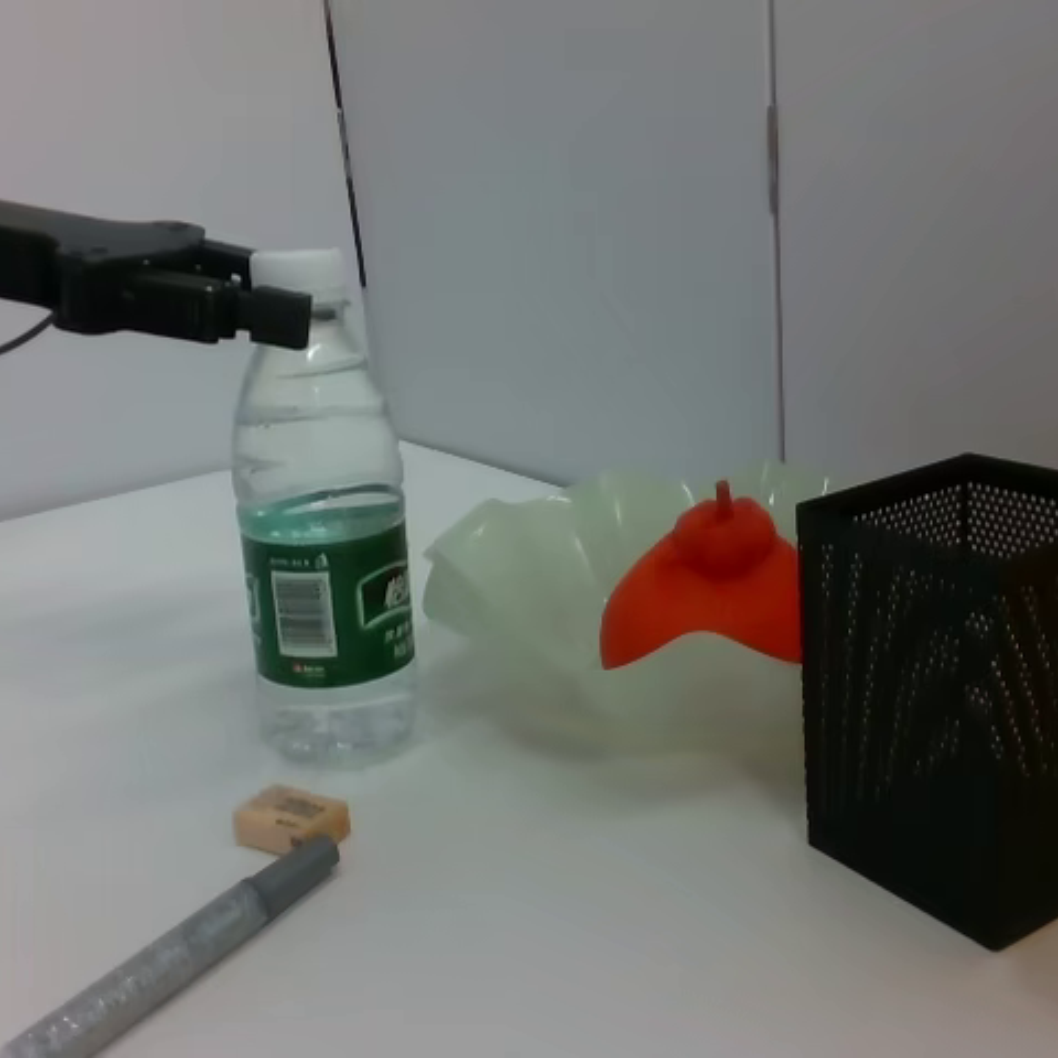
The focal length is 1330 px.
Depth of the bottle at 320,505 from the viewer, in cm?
46.1
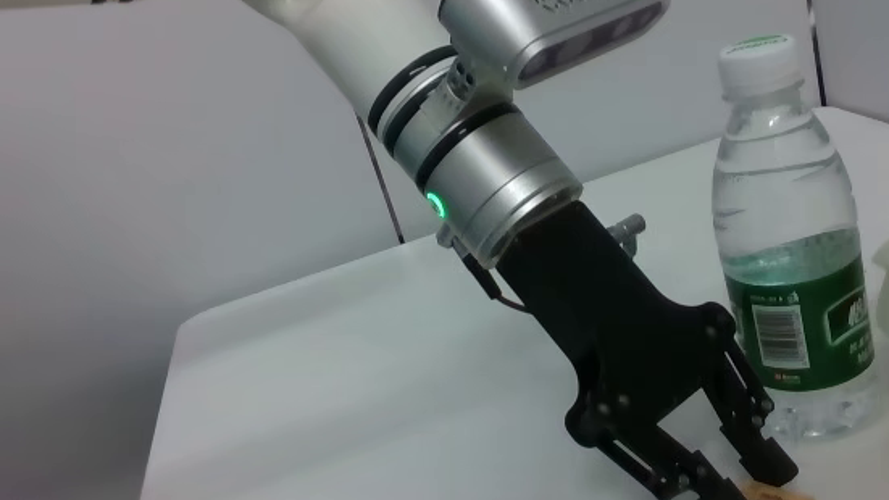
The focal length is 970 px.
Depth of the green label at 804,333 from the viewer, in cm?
42.0
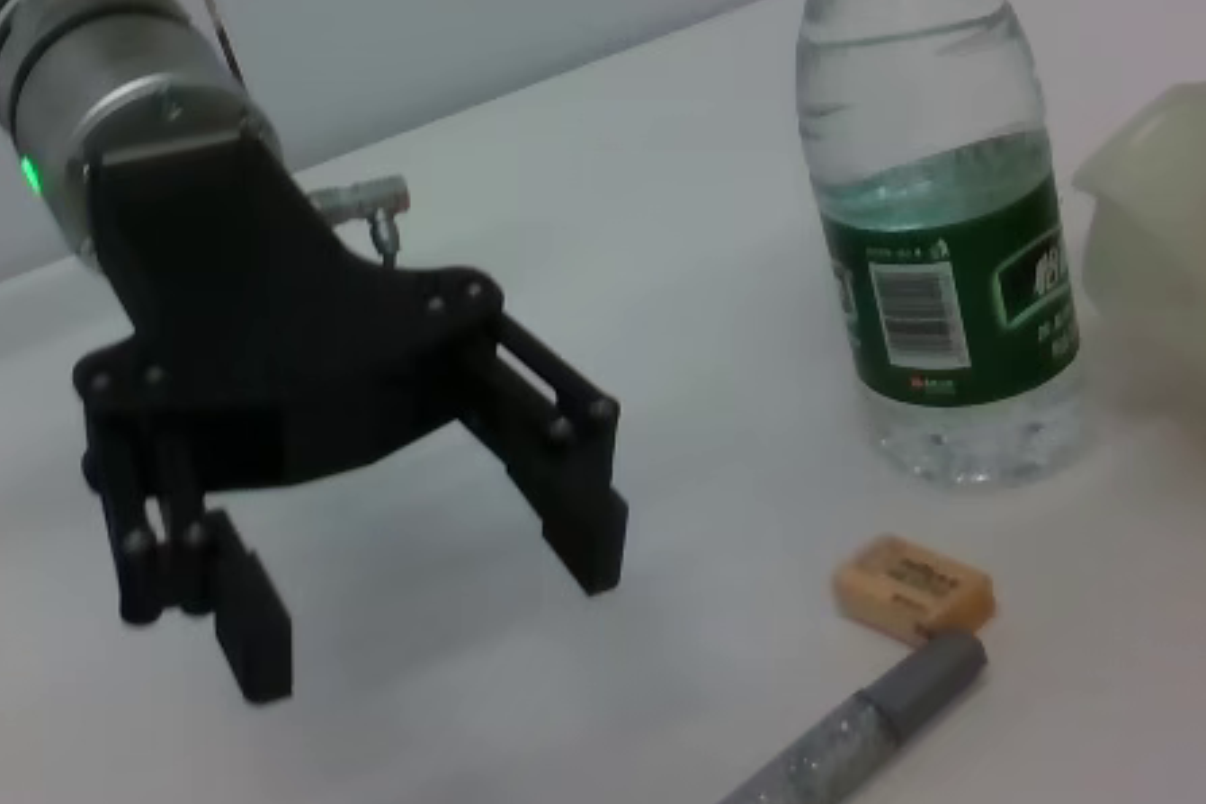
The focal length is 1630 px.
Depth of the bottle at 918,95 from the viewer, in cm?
40.4
